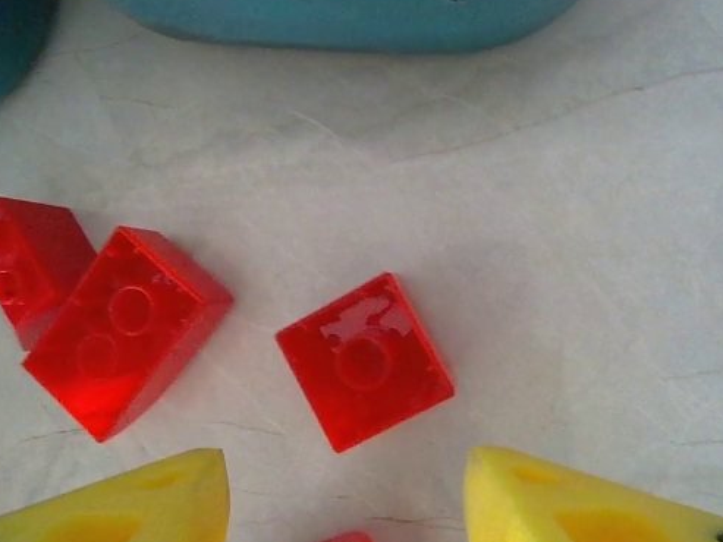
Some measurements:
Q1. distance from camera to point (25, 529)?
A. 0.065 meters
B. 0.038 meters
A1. A. 0.065 meters

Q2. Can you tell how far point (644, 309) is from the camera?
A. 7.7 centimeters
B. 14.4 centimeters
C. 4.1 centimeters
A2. B. 14.4 centimeters

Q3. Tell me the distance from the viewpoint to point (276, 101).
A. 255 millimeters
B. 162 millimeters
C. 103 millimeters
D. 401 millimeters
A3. B. 162 millimeters

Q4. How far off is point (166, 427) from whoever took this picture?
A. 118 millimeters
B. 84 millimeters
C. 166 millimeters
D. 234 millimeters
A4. C. 166 millimeters

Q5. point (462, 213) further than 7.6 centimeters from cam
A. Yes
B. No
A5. A. Yes

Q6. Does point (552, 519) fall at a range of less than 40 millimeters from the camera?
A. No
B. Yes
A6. A. No

